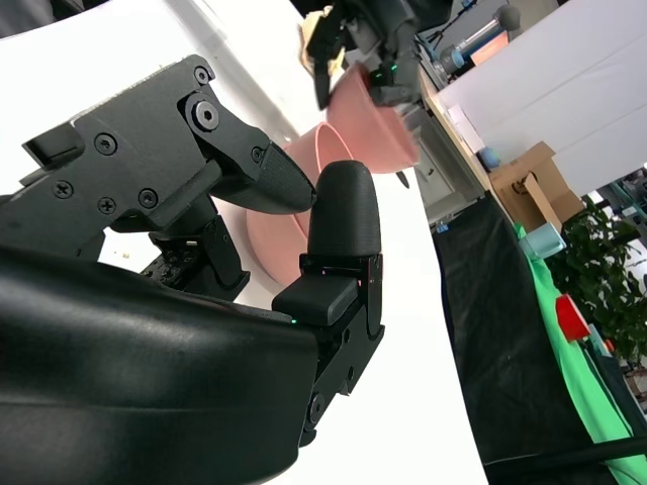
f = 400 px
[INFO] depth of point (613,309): 324.8cm.
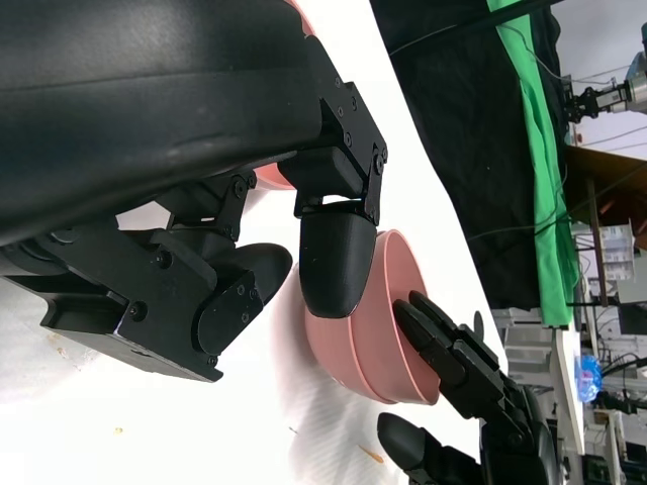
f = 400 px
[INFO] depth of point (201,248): 11.7cm.
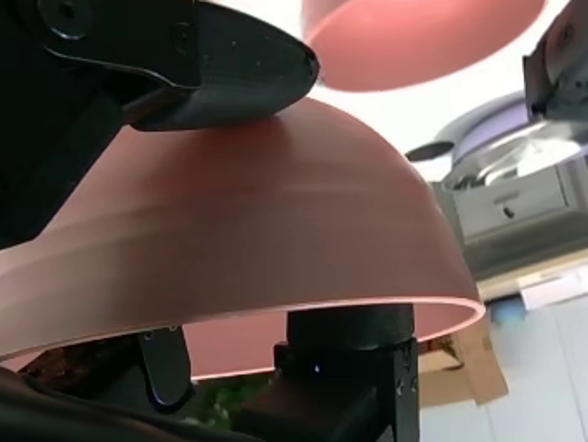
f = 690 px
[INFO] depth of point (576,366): 208.7cm.
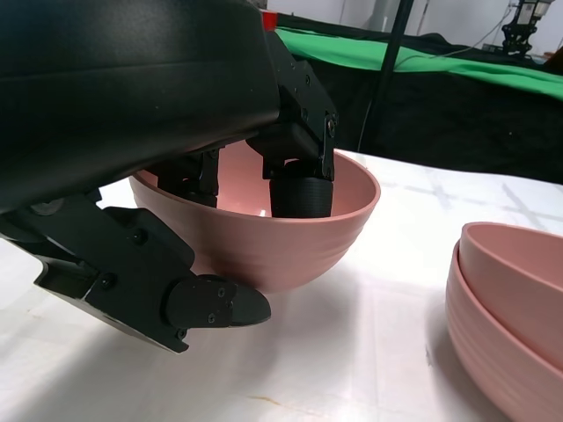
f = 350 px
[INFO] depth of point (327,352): 17.8cm.
